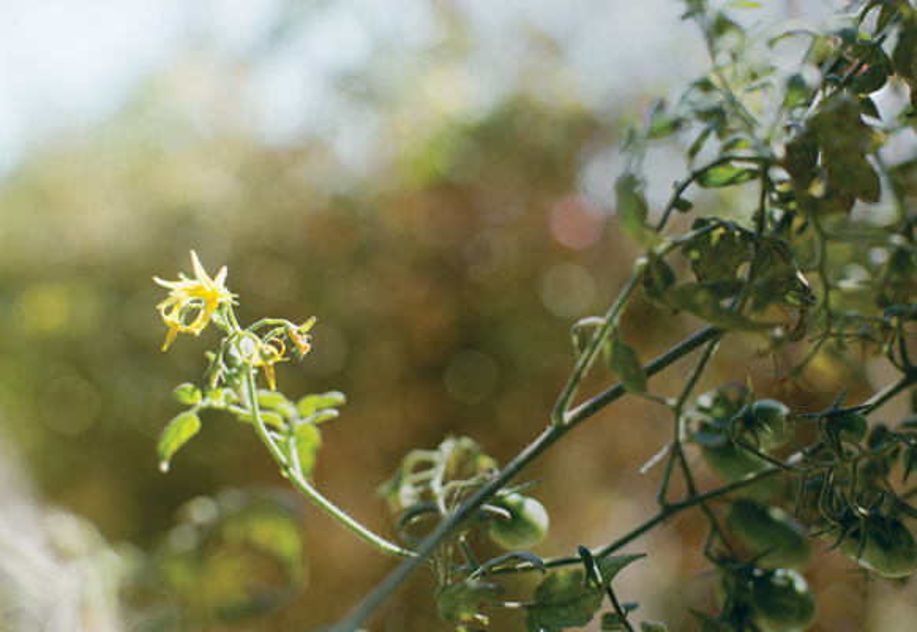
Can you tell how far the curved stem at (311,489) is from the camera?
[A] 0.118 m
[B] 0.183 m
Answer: B
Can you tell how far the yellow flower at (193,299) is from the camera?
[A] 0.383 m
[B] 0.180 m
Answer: B
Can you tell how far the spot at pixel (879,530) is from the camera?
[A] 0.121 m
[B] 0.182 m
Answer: B
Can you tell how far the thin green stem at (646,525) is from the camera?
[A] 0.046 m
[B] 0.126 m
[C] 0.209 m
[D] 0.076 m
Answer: C
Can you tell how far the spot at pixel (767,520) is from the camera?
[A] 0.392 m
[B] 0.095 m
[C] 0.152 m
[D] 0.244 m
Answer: D
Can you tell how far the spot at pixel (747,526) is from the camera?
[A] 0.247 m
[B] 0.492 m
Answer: A
